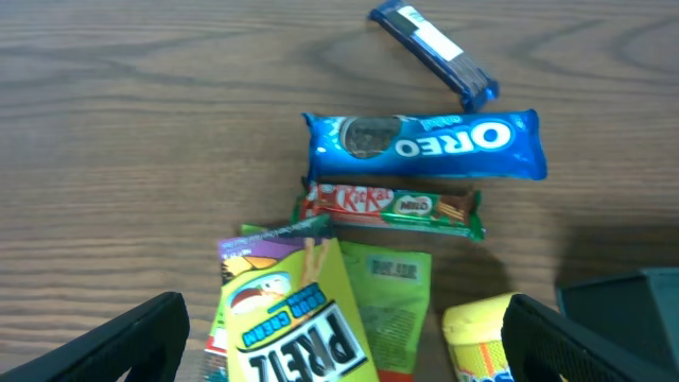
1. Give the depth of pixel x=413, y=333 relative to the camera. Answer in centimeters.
23.0 cm.
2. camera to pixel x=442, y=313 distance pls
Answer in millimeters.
242 mm.
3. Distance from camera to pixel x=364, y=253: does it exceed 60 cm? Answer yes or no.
No.
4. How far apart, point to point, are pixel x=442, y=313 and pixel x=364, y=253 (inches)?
2.7 in.
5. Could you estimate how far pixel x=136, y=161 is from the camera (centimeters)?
28.9 cm.
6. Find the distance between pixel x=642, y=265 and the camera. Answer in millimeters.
251 mm.
